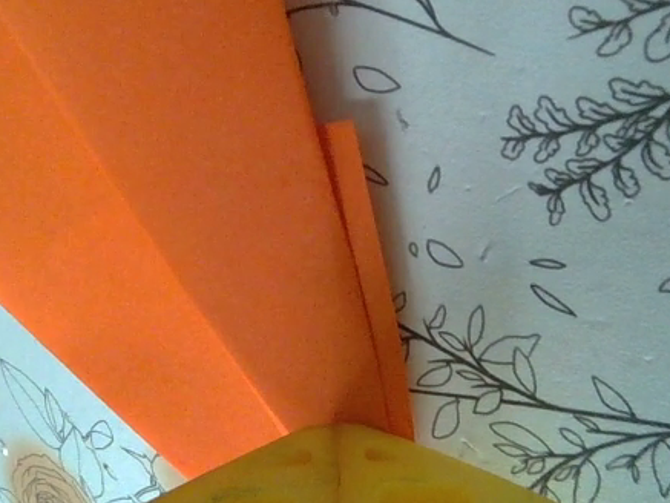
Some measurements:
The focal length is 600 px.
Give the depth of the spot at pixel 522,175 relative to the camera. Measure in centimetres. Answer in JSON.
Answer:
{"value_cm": 6.9}
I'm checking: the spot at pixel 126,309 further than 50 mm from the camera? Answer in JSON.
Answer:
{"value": true}
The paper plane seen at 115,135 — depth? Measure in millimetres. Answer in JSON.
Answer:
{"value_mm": 90}
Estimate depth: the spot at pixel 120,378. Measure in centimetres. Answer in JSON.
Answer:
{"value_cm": 11.5}
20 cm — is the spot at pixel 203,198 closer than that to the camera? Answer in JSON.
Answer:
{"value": true}
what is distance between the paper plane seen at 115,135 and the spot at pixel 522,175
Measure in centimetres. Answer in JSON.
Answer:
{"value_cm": 5.9}
